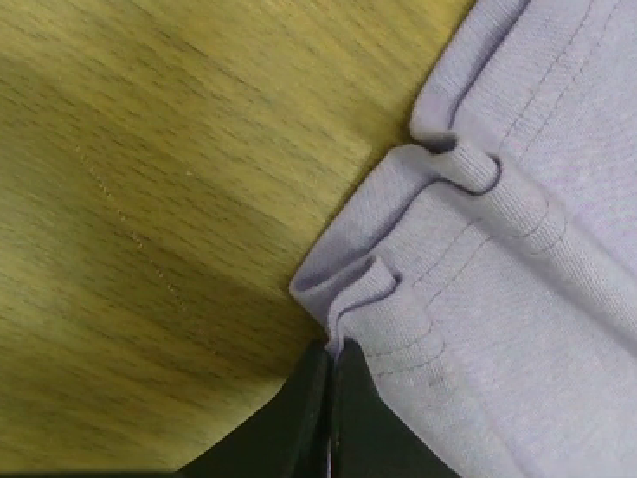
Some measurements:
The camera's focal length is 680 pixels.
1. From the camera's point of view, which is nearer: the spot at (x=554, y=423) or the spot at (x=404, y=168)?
The spot at (x=404, y=168).
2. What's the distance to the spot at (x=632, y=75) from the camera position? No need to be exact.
16 cm.
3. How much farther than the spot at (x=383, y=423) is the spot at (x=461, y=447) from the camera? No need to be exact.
7 cm.
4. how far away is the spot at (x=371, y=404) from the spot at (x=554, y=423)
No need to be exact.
9 cm.
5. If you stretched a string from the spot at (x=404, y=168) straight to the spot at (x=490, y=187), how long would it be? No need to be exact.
2 cm.
